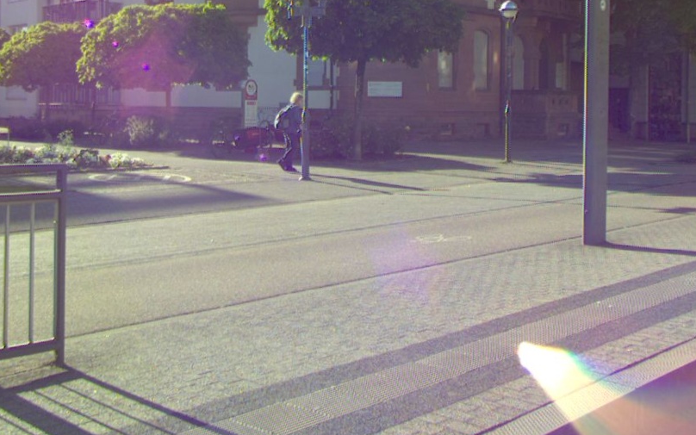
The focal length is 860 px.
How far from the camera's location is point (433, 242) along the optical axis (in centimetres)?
814

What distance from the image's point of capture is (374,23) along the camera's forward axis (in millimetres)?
19579

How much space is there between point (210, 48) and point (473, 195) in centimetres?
1394

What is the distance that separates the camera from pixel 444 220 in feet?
33.3

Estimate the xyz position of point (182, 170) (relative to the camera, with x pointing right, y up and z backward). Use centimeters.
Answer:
(-323, 84, -1647)

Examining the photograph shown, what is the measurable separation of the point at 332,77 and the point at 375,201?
61.9 feet

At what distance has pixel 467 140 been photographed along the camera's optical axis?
29.6 m

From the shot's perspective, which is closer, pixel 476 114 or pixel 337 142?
pixel 337 142

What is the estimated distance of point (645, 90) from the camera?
36095 mm

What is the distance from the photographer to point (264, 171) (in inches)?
660

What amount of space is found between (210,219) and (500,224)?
340 centimetres

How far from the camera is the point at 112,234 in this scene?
905 cm

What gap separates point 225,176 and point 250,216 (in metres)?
5.35

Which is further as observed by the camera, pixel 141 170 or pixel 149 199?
pixel 141 170

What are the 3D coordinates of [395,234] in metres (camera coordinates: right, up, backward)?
(0.45, -0.15, -8.85)

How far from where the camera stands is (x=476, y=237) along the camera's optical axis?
8624mm

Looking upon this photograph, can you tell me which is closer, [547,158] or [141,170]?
[141,170]

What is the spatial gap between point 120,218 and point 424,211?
152 inches

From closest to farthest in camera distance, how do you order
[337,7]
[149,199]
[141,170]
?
[149,199] < [141,170] < [337,7]

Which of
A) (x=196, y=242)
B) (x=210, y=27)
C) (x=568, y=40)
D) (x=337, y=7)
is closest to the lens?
(x=196, y=242)

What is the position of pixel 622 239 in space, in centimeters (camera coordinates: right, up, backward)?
(249, -17, -857)

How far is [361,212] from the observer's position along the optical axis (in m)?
11.1

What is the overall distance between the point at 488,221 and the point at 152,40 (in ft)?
60.6
